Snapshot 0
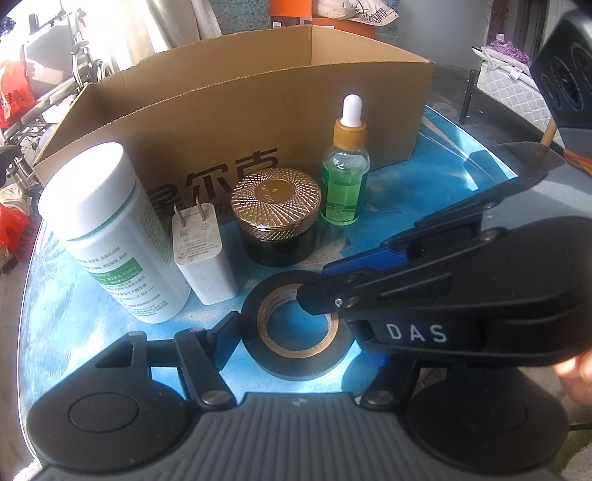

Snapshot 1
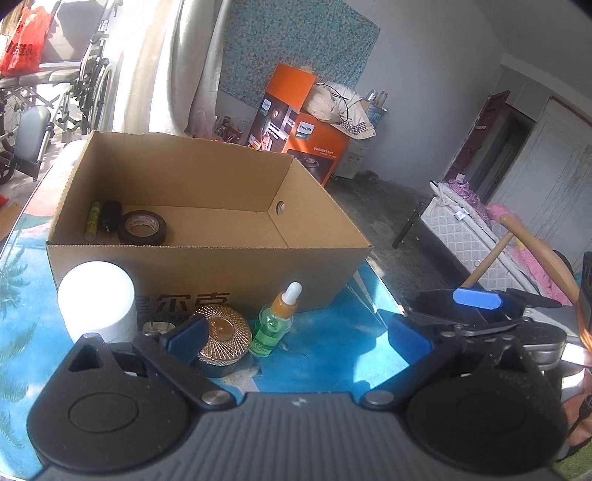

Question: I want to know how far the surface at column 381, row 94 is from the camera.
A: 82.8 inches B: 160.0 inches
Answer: A

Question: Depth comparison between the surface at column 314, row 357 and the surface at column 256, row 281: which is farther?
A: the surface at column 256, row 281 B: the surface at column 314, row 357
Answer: B

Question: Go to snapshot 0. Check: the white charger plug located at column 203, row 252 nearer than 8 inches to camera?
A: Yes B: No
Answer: A

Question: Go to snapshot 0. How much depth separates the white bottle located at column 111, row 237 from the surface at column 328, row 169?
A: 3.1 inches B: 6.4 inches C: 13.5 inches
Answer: A

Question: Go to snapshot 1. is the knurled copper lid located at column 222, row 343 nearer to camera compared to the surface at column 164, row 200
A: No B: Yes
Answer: B

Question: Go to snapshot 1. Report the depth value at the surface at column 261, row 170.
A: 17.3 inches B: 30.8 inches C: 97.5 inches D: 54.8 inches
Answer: A

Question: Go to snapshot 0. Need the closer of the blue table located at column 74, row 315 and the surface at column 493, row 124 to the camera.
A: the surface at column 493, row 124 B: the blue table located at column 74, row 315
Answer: B

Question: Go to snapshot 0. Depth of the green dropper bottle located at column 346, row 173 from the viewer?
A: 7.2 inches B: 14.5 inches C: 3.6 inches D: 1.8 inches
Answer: A

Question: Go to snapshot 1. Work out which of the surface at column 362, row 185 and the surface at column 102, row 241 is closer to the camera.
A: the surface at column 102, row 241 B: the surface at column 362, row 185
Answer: A

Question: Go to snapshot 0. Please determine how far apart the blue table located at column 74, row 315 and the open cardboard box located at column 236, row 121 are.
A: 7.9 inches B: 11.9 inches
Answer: A

